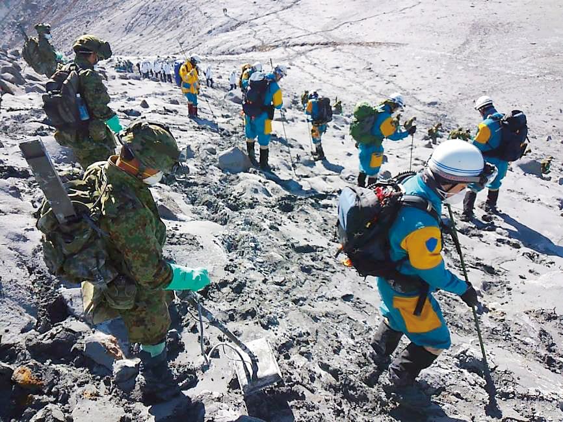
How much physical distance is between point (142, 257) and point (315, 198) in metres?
5.37

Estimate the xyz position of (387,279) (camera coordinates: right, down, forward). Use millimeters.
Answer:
(888, 577, 3230)

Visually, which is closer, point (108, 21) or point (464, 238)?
point (464, 238)

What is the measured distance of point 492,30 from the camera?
83.1 ft

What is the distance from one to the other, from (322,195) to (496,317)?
3.86 m

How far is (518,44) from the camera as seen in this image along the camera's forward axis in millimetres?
22781

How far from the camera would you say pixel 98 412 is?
301 centimetres

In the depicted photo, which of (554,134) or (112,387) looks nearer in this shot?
(112,387)

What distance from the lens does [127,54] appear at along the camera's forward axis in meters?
36.3

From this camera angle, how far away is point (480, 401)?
3594 millimetres

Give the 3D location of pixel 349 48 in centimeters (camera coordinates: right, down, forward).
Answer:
(467, -1119, 2641)

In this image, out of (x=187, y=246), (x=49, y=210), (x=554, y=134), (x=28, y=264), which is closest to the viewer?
(x=49, y=210)

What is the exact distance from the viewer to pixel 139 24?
1639 inches

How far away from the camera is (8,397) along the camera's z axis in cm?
290

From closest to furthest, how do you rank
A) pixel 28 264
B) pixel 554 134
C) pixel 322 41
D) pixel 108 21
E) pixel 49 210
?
pixel 49 210 → pixel 28 264 → pixel 554 134 → pixel 322 41 → pixel 108 21

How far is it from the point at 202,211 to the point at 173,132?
162 inches

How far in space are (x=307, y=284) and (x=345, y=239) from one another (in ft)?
6.39

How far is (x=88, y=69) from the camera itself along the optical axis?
5.01 meters

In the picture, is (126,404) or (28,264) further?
(28,264)

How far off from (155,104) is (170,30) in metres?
30.4

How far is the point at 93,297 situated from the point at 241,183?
15.5 feet

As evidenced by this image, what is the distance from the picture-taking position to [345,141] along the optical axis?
12.1 meters

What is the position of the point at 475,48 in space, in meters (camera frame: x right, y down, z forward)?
(11.72, -9.84, 23.20)
